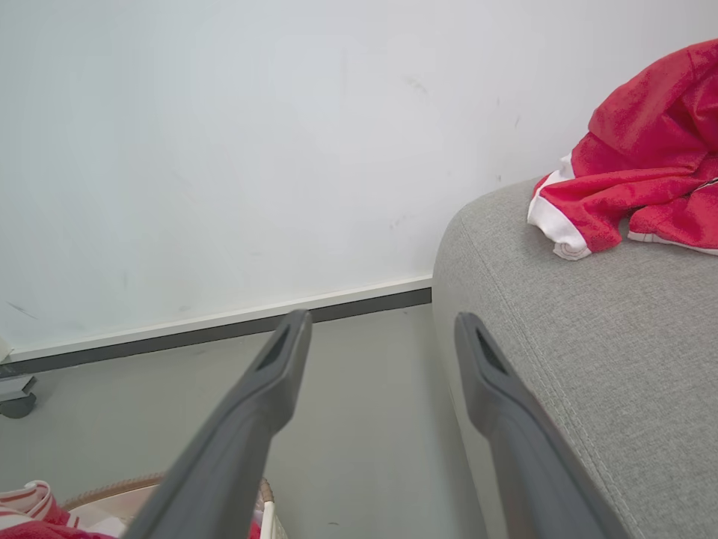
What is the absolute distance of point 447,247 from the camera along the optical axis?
1.376 feet

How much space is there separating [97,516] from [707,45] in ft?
2.339

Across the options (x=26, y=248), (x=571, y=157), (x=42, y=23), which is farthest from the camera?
(x=26, y=248)

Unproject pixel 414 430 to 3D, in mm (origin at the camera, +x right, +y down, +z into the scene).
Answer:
(87, 255, 557)

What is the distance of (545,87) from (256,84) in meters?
0.452

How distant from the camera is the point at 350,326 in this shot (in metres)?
0.798

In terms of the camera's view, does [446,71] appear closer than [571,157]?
No

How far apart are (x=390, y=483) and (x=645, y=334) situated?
1.379 feet

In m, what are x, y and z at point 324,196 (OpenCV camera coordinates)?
(-0.063, -0.130, 0.676)

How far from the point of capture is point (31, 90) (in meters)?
0.584

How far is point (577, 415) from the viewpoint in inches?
7.50

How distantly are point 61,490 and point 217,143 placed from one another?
0.636 metres

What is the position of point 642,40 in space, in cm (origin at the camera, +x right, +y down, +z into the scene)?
(43.7, -35.6, 53.8)

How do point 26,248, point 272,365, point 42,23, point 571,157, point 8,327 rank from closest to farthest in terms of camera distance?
point 272,365 → point 571,157 → point 42,23 → point 26,248 → point 8,327

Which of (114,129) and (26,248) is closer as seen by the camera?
(114,129)

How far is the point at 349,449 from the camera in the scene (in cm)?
55.4

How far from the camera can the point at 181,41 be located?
554 millimetres

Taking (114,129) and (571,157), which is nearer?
(571,157)

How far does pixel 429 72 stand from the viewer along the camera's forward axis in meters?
0.571

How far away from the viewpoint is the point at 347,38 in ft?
1.806

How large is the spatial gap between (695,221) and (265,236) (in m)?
0.636

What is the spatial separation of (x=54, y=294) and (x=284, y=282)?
18.92 inches

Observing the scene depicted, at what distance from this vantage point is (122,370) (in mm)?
834
